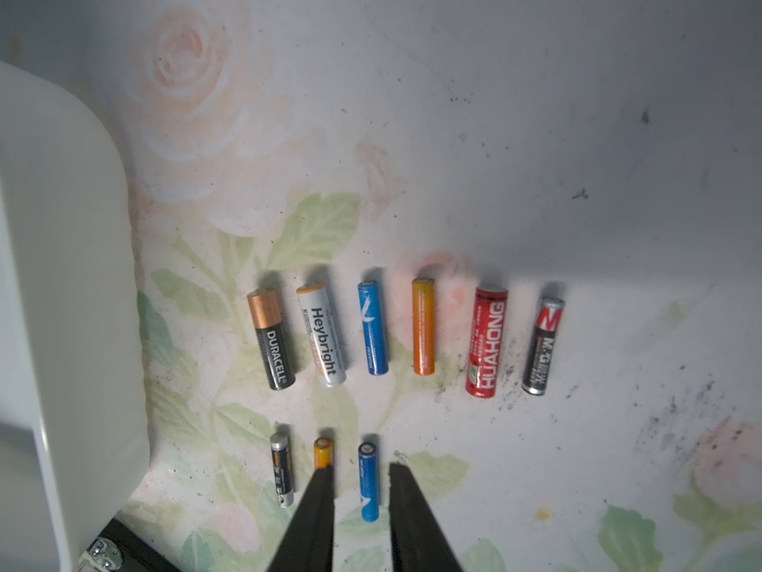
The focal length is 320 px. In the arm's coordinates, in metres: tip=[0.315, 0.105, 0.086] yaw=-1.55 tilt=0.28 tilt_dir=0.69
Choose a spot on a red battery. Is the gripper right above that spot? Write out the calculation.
Red battery: at (490, 302)
Where the gripper would land: (376, 369)
Offset right in the picture ≈ 0.049 m
Offset up in the picture ≈ 0.035 m
Picture right, in the arm's axes = (cos(yaw), sin(yaw)) = (cos(-1.55), sin(-1.55)) = (0.021, -1.000)
Picture up, in the arm's axes = (-sin(yaw), cos(yaw)) = (1.000, 0.021)
Move = offset right · picture right + offset up · picture up = 0.049 · (0.021, -1.000) + 0.035 · (1.000, 0.021) = (0.036, -0.048) m
Target = tip + move = (0.315, 0.105) + (0.036, -0.048) = (0.351, 0.057) m
Distance to move = √(0.036² + (-0.048)²) = 0.060 m
Lined up (within 0.02 m)? 0.060 ≥ 0.02, so no
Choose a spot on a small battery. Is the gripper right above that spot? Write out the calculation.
Small battery: at (550, 311)
Where the gripper would land: (376, 369)
Offset right in the picture ≈ 0.075 m
Offset up in the picture ≈ 0.032 m
Picture right, in the arm's axes = (cos(yaw), sin(yaw)) = (cos(-1.55), sin(-1.55)) = (0.021, -1.000)
Picture up, in the arm's axes = (-sin(yaw), cos(yaw)) = (1.000, 0.021)
Move = offset right · picture right + offset up · picture up = 0.075 · (0.021, -1.000) + 0.032 · (1.000, 0.021) = (0.034, -0.074) m
Target = tip + move = (0.315, 0.105) + (0.034, -0.074) = (0.349, 0.031) m
Distance to move = √(0.034² + (-0.074)²) = 0.081 m
Lined up (within 0.02 m)? 0.081 ≥ 0.02, so no
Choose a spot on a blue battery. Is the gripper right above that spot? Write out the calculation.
Blue battery: at (369, 292)
Where the gripper would land: (376, 369)
Offset right in the picture ≈ -0.003 m
Offset up in the picture ≈ 0.036 m
Picture right, in the arm's axes = (cos(yaw), sin(yaw)) = (cos(-1.55), sin(-1.55)) = (0.021, -1.000)
Picture up, in the arm's axes = (-sin(yaw), cos(yaw)) = (1.000, 0.021)
Move = offset right · picture right + offset up · picture up = -0.003 · (0.021, -1.000) + 0.036 · (1.000, 0.021) = (0.036, 0.004) m
Target = tip + move = (0.315, 0.105) + (0.036, 0.004) = (0.351, 0.109) m
Distance to move = √(0.036² + 0.004²) = 0.036 m
Lined up (within 0.02 m)? 0.036 ≥ 0.02, so no
